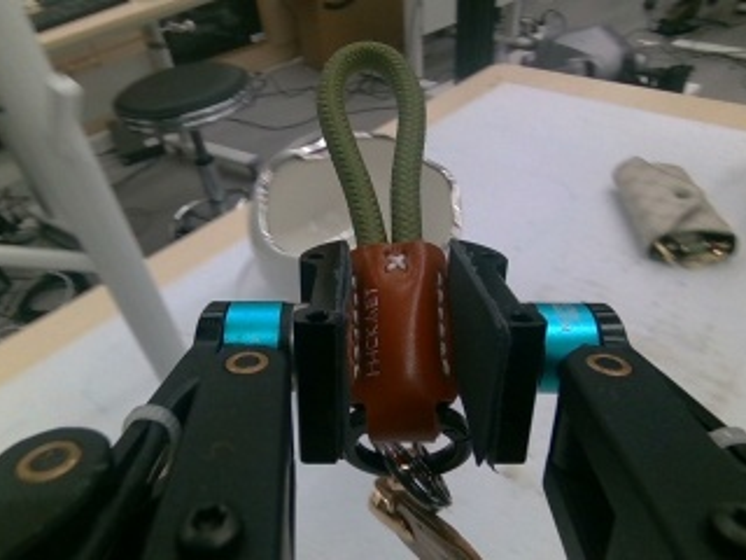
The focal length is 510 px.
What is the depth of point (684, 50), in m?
2.47
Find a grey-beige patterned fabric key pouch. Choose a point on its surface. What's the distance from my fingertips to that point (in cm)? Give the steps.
Where the fingertips would meet: pixel (397, 313), depth ≈ 11.4 cm
Grey-beige patterned fabric key pouch: pixel (686, 234), depth ≈ 36.9 cm
Forward = object depth - fingertip depth = 36.9 - 11.4 = 25.5 cm
Right of the fingertips ≈ 23.4 cm
Down from the fingertips ≈ -4.1 cm
Total distance = √(forward² + right² + down²) = √(25.5² + 23.4² + (-4.1)²) = 34.9 cm
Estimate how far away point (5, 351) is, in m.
0.39
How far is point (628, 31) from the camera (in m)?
2.71
